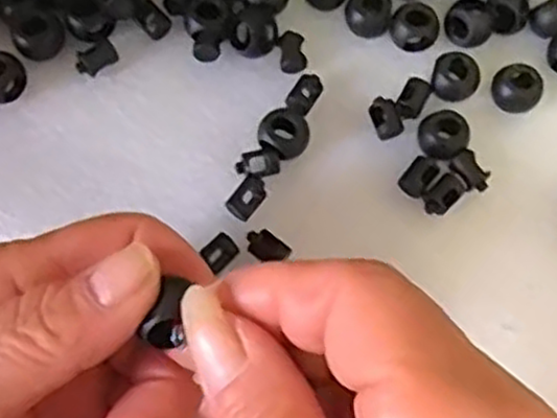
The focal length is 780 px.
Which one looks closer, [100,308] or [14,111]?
[100,308]

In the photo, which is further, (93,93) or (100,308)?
(93,93)

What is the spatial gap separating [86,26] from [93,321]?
0.13 meters

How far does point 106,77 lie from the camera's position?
0.28m

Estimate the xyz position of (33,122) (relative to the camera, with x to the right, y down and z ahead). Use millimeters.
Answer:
(-86, -30, 274)

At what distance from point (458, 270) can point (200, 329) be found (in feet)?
0.39

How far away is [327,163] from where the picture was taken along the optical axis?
270mm

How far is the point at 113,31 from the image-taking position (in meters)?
0.28

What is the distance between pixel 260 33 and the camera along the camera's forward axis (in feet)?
0.92

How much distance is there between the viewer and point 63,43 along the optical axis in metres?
0.28

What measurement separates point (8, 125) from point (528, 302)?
187mm

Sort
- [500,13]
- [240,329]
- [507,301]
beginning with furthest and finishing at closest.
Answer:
[500,13]
[507,301]
[240,329]

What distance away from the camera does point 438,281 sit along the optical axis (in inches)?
10.18

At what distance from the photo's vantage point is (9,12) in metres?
0.27

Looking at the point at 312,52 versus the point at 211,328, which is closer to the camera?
the point at 211,328

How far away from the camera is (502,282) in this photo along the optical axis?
0.853 feet

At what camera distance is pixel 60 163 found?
0.27m

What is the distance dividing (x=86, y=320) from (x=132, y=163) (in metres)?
0.10

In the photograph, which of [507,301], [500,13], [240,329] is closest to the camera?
[240,329]

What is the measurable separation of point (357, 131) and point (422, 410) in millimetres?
154

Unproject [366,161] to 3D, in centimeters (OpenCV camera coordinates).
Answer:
(3.0, -1.6, 27.0)

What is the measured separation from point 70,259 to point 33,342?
0.080ft

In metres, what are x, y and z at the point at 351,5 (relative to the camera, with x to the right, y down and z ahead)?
(0.027, -0.074, 0.285)
